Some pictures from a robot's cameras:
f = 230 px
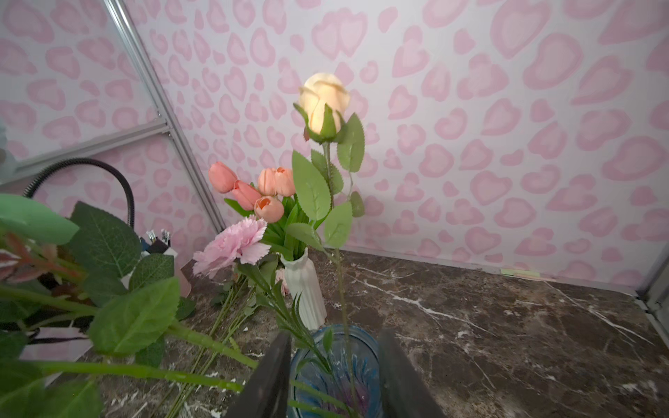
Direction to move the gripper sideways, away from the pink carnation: right.
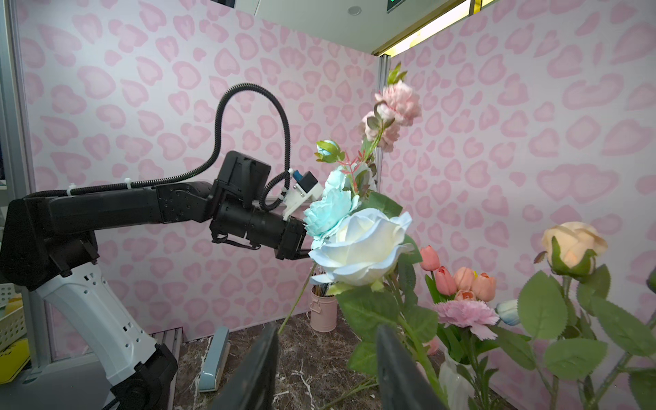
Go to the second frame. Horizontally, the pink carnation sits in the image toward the right.
